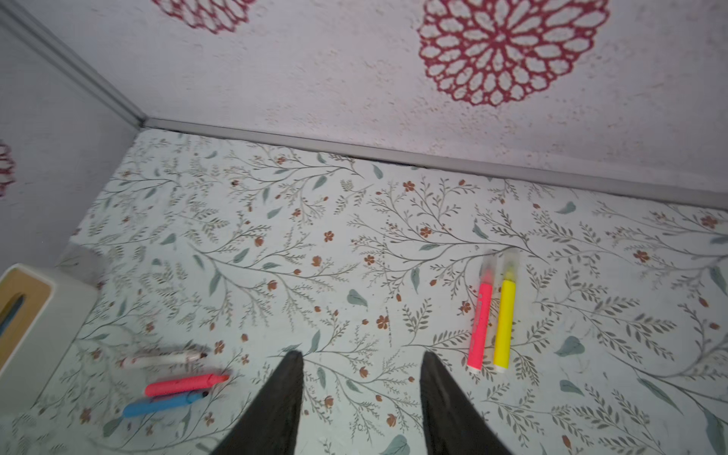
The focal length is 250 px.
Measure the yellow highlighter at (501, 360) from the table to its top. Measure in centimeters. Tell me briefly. Its top is 1.5 centimeters up.
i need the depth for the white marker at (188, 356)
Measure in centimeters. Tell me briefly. 35.1 centimeters or so.
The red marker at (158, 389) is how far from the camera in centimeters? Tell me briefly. About 34.1 centimeters.
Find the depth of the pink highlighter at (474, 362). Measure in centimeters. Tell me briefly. Roughly 29.2 centimeters from the viewpoint.
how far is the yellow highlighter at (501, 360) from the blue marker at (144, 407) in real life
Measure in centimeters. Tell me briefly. Around 45.6 centimeters, point to point.
